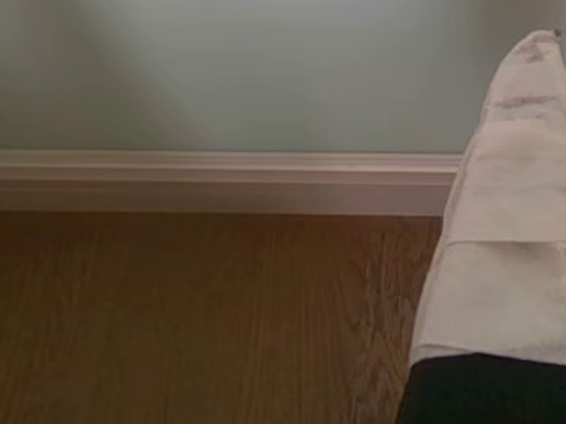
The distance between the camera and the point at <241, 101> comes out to 80.5 centimetres.
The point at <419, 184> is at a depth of 86.3 centimetres.
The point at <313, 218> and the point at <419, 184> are 12.1 centimetres apart.
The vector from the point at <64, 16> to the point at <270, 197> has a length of 27.5 centimetres.
